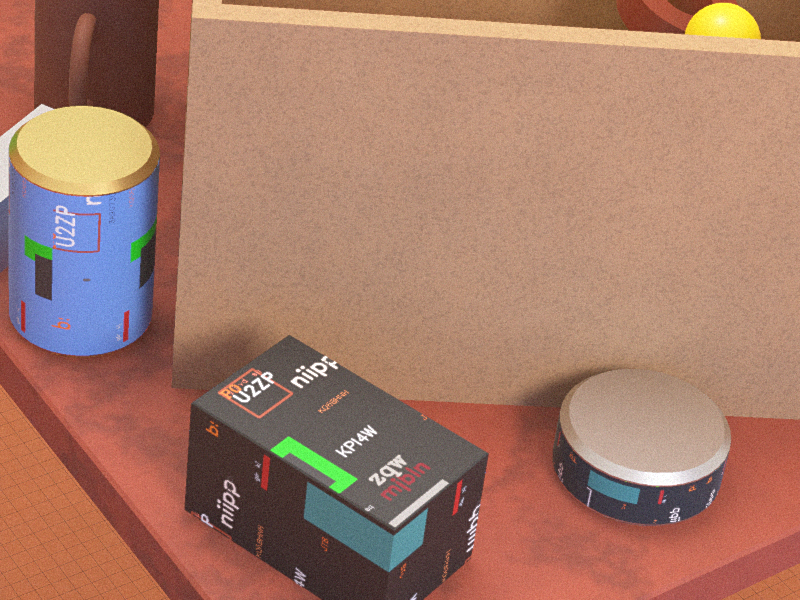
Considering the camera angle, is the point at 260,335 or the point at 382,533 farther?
the point at 260,335

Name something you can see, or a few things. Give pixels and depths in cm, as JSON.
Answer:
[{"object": "box", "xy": [332, 478], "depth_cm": 105.3}, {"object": "can", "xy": [82, 230], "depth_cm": 115.0}]

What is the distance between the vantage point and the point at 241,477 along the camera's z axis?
3.562 feet

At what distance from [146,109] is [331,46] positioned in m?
0.31

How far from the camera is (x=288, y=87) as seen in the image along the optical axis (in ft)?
3.56

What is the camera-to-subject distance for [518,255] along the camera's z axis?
3.776 ft

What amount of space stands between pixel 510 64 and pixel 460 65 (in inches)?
0.90

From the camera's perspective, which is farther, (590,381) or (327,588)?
(590,381)

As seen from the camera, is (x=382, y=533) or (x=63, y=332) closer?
(x=382, y=533)

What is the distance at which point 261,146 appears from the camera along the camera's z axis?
1104mm

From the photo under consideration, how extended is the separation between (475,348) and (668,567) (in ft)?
0.49

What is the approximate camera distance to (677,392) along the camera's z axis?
3.865 ft

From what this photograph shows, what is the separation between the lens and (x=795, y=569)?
2272mm

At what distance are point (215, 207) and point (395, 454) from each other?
0.502ft

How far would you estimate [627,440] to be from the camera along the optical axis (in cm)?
114.6

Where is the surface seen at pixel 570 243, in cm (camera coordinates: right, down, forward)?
(8.3, -2.7, 114.8)

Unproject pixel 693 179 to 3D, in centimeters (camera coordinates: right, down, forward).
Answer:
(14.0, -5.7, 112.6)

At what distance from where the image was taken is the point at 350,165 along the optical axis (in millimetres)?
1113
